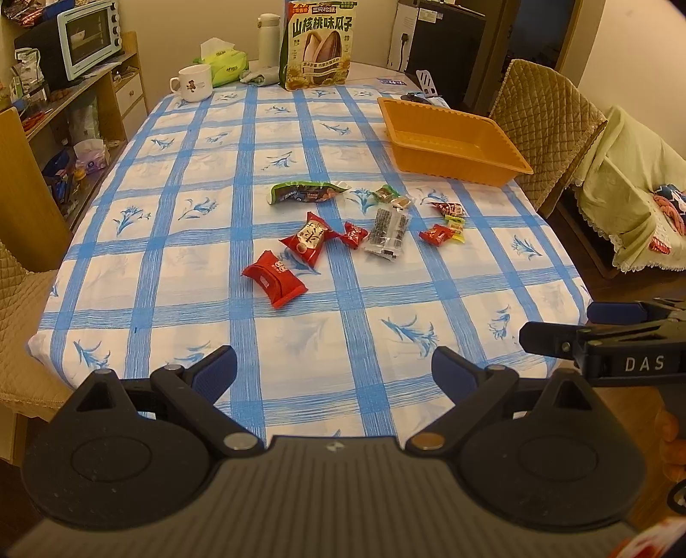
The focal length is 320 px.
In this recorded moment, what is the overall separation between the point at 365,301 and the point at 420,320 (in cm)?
6.6

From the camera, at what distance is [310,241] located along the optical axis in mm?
369

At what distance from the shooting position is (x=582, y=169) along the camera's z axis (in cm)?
145.0

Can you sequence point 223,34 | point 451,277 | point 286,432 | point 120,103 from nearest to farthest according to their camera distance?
point 286,432 < point 451,277 < point 120,103 < point 223,34

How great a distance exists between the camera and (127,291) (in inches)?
12.86

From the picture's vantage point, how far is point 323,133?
0.59 m

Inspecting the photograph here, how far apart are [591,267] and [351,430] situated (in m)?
2.06

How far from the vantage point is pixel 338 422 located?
26.9cm

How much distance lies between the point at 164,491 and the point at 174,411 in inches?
1.31

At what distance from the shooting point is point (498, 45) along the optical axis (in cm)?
203.4

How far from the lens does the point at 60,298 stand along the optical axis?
30.5 centimetres

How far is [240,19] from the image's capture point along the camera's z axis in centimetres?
106.1

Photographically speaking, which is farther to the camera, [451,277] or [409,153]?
[409,153]

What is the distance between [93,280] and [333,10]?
2.513 ft

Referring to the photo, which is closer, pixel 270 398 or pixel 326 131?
pixel 270 398

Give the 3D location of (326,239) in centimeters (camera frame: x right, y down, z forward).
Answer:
(-1.1, -4.0, 39.5)

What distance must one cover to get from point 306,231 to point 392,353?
16.9 centimetres

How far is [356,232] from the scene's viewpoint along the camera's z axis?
393mm

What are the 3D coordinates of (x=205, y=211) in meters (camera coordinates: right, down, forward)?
(-0.182, -0.084, 0.419)

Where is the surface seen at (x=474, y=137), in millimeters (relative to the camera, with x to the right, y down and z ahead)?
(315, -303, 627)

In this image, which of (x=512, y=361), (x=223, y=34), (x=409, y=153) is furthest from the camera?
(x=223, y=34)

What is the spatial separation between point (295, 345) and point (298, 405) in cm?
6.2

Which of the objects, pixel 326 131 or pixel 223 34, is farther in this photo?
pixel 223 34
